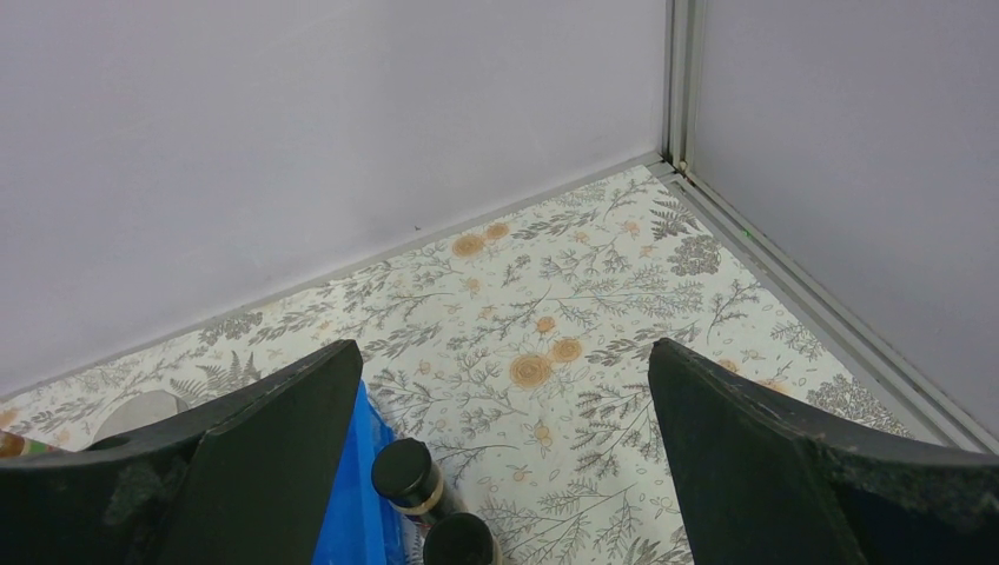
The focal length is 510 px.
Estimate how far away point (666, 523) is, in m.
0.373
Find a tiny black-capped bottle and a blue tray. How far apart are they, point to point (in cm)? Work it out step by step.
Tiny black-capped bottle: at (407, 477), depth ≈ 32.5 cm
Blue tray: at (365, 518), depth ≈ 33.5 cm
Difference across the image ≈ 4.3 cm
Depth difference = 33.5 - 32.5 = 1.0 cm
Straight-line distance = √(difference across the image² + depth difference²) = √(4.3² + 1.0²) = 4.4 cm
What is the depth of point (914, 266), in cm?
42.4
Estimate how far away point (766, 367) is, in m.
0.440
